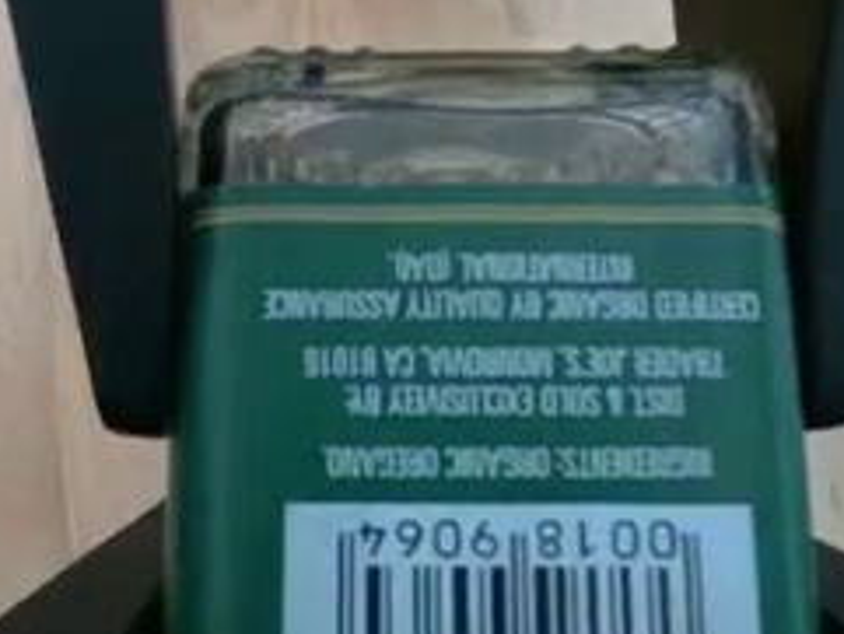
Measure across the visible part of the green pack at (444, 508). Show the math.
Actual size ~ 3.9 cm
Edges: (171, 512), (802, 505)
Apparent size = sqrt((802 - 171)**2 + (512 - 505)**2) = 631 px
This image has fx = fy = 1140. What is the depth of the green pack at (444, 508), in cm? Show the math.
Depth = focal length * actual size / apparent size = 1140 * 3.9 / 631 = 7.0 cm
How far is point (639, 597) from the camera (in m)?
0.067
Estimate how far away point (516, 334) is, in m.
0.071
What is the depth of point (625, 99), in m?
0.077
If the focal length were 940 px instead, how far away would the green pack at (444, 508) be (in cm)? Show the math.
Depth = focal length * actual size / apparent size = 940 * 3.9 / 631 = 5.8 cm
